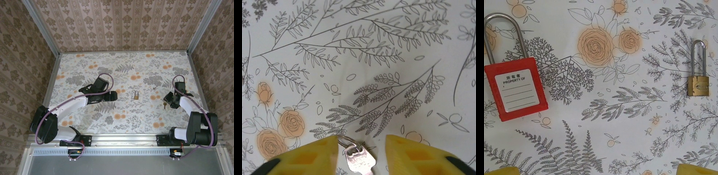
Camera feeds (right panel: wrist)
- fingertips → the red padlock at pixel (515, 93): 9.3 cm
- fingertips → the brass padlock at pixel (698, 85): 19.3 cm
